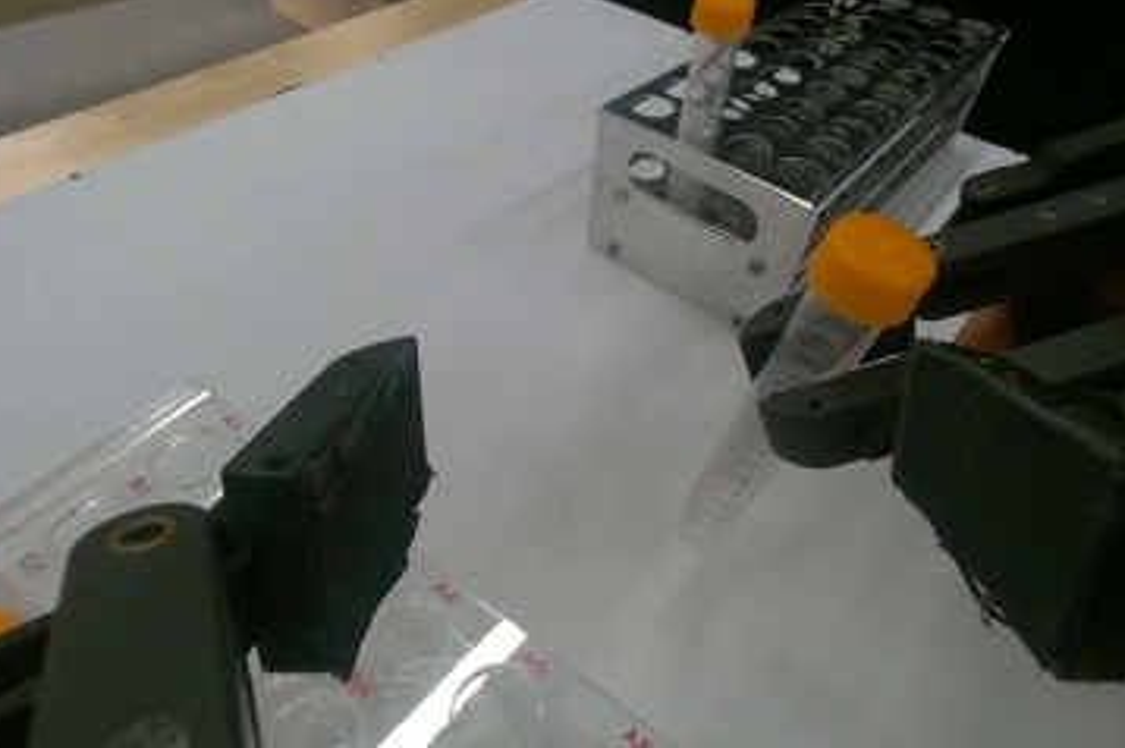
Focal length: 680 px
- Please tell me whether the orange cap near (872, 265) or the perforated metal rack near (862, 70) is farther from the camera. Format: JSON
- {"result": "perforated metal rack"}
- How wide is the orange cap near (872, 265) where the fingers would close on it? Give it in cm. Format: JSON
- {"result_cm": 2}
